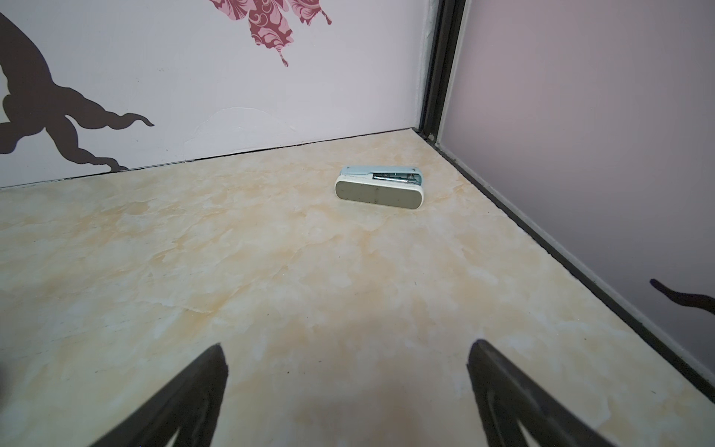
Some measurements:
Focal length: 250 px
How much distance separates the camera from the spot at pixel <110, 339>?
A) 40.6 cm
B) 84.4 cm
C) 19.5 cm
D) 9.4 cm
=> C
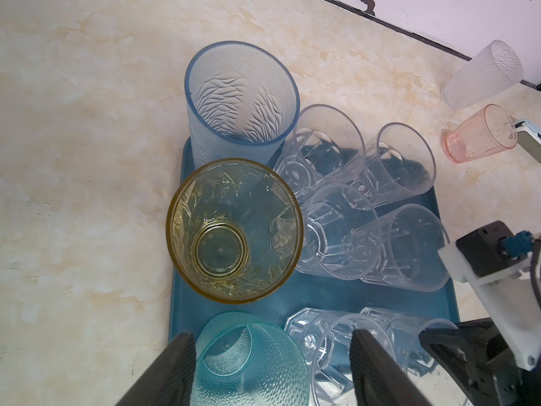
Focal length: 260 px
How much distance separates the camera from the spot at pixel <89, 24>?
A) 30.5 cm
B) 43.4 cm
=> A
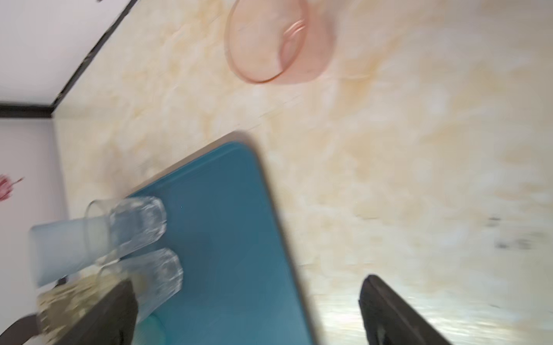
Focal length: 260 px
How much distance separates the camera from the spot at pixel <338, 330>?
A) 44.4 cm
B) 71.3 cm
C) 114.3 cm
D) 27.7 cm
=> D
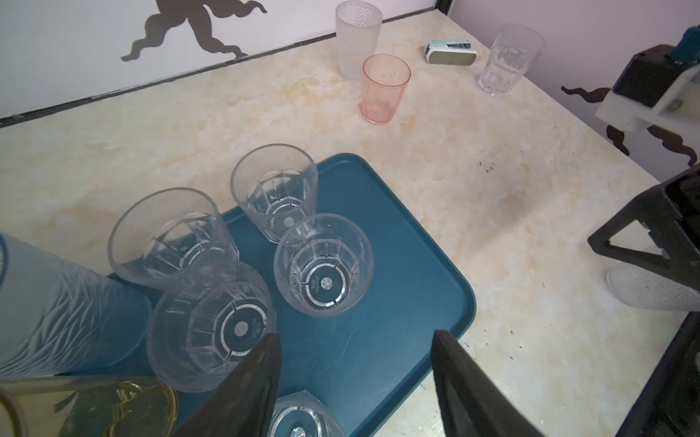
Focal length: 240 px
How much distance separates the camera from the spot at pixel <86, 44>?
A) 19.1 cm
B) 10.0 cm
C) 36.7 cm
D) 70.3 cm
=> C
